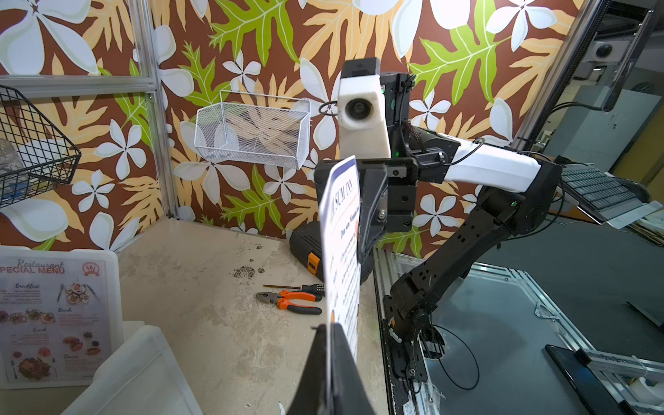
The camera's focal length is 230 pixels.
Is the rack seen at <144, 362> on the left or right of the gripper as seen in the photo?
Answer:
Left, no doubt.
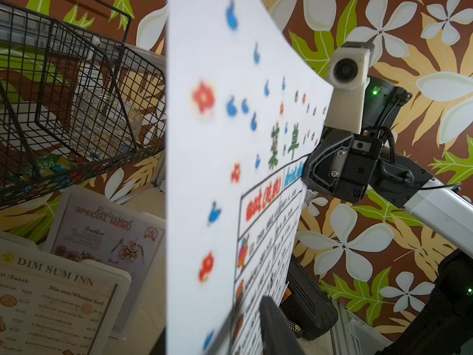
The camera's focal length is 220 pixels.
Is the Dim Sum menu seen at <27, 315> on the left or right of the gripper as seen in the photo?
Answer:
Left, no doubt.
